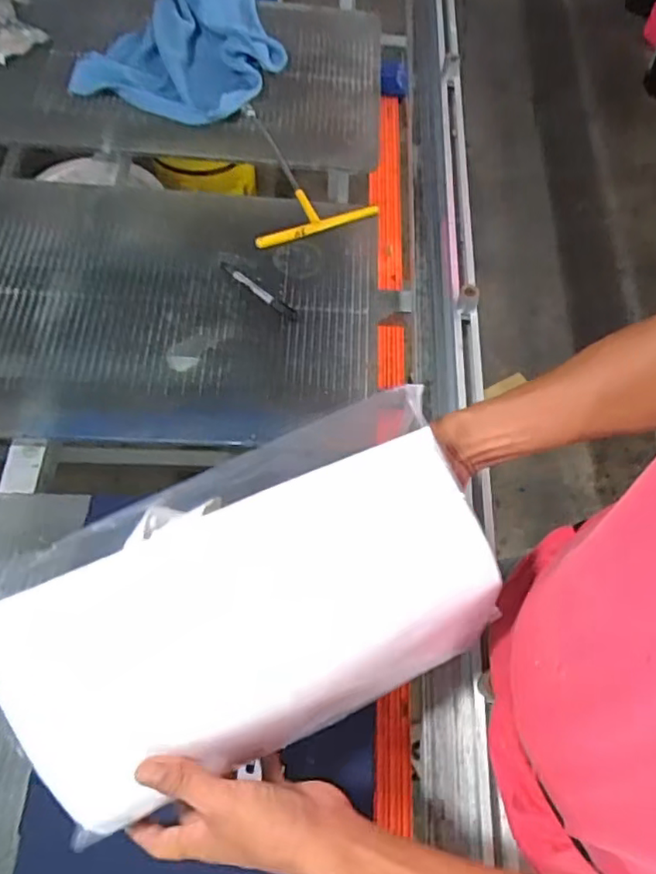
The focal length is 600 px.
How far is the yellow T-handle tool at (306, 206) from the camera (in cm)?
90.5
